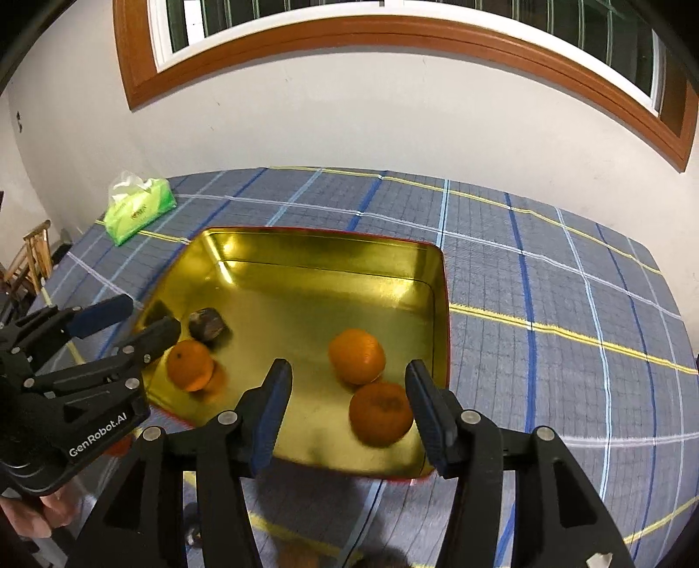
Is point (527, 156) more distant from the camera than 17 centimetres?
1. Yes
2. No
1. Yes
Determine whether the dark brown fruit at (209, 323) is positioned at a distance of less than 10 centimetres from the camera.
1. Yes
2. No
2. No
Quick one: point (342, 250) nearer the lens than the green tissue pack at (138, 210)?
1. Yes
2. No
1. Yes
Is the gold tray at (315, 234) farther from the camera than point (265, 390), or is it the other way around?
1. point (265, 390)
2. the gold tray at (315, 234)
2. the gold tray at (315, 234)
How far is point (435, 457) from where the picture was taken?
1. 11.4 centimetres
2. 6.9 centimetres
2. 6.9 centimetres
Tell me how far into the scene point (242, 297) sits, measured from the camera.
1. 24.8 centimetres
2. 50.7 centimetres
1. 24.8 centimetres
